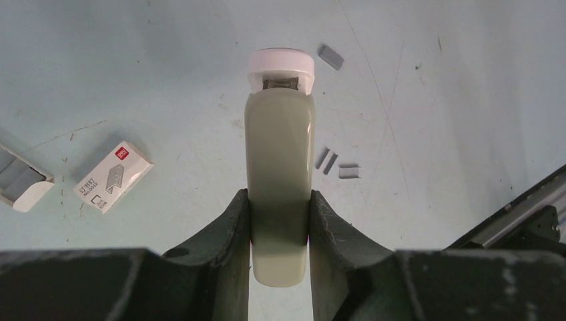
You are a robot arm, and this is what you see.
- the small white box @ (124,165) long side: 2.2 in
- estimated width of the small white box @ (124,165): 1.2 in
